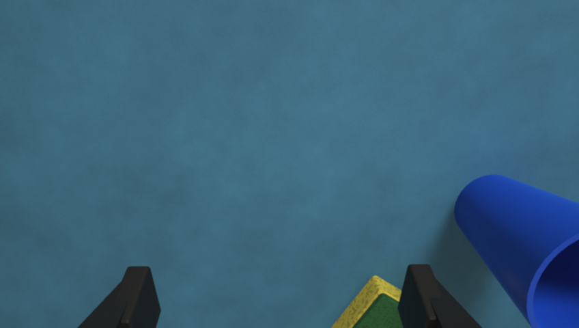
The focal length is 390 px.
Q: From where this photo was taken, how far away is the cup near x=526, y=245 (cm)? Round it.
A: around 20 cm
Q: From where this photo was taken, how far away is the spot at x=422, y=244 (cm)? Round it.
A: around 29 cm
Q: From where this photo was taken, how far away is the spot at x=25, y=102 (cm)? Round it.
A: around 25 cm
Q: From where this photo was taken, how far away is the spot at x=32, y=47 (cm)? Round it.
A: around 24 cm
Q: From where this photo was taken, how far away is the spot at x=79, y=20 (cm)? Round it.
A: around 24 cm
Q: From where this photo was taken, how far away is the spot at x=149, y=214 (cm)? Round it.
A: around 28 cm
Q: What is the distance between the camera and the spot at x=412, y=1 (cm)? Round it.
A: around 24 cm
